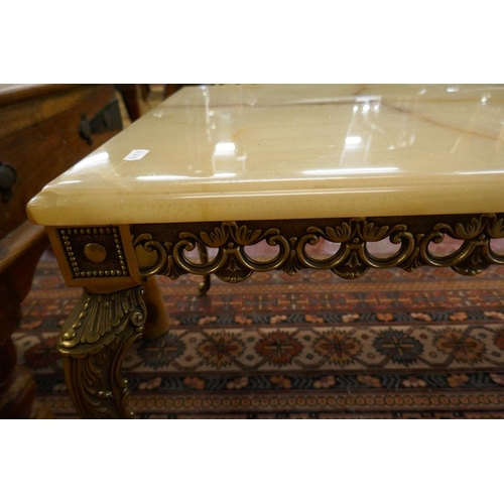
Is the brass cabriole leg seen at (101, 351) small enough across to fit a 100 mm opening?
yes
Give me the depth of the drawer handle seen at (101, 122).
665 mm
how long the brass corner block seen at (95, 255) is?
68 mm
